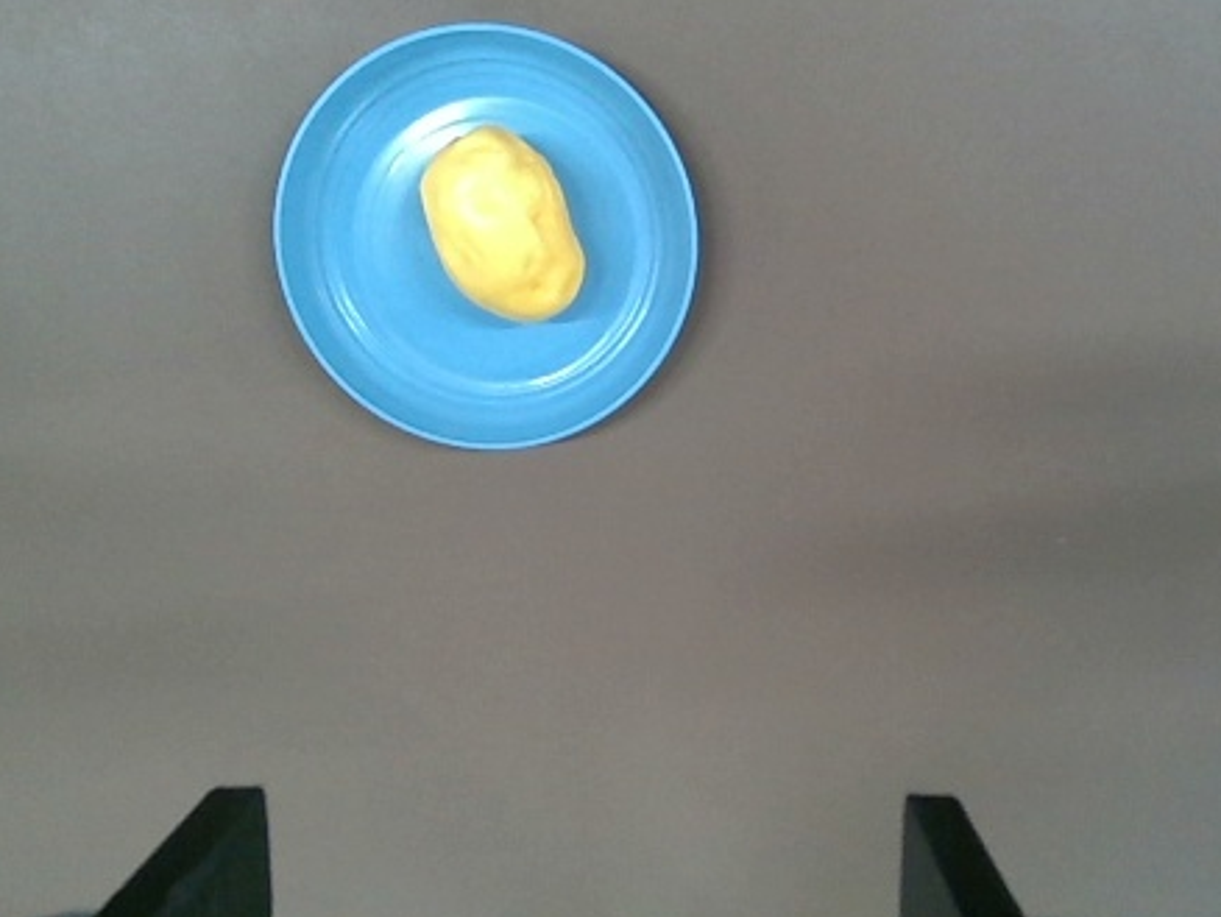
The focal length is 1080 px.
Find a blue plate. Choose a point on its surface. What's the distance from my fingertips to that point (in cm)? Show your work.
Where the fingertips would meet: pixel (596, 818), depth ≈ 16.4 cm
Blue plate: pixel (466, 377), depth ≈ 53.6 cm
Ahead = object depth - fingertip depth = 53.6 - 16.4 = 37.2 cm
Right of the fingertips ≈ -8.9 cm
Down from the fingertips ≈ -8.3 cm
Total distance = √(ahead² + right² + down²) = √(37.2² + (-8.9)² + (-8.3)²) = 39.1 cm
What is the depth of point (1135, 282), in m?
0.536
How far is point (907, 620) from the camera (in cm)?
58.1
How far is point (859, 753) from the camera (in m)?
0.601
